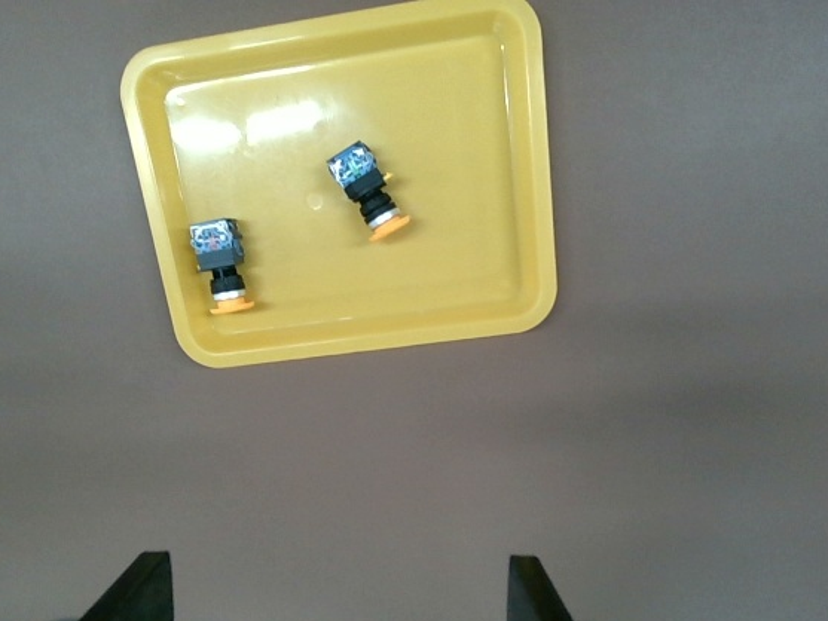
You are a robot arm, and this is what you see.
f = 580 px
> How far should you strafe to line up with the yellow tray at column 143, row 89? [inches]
7.1 in left.
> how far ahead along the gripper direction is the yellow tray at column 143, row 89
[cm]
33.0 cm.
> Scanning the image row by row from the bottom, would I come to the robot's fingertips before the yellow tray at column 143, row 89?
Yes.
